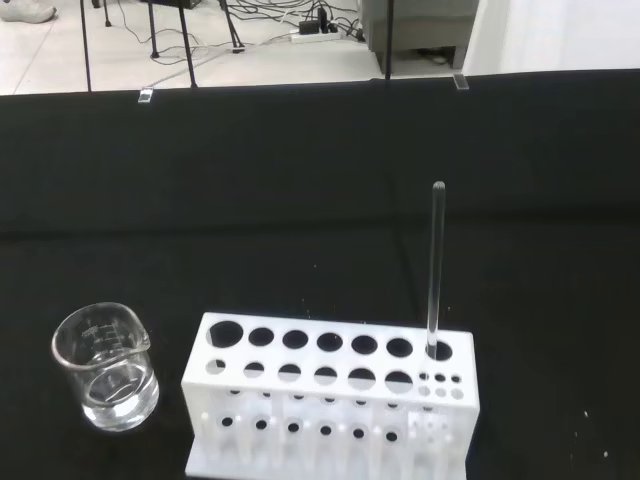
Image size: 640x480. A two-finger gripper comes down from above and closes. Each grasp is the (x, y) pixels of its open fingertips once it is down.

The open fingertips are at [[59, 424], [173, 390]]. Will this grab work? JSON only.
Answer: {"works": false, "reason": "misses"}

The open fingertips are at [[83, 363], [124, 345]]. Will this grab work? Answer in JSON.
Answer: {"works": false, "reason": "too_narrow"}

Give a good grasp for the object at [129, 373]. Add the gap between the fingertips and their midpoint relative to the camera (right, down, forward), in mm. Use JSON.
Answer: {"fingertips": [[48, 376], [156, 331]], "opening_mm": 90, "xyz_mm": [-184, 95, 517]}

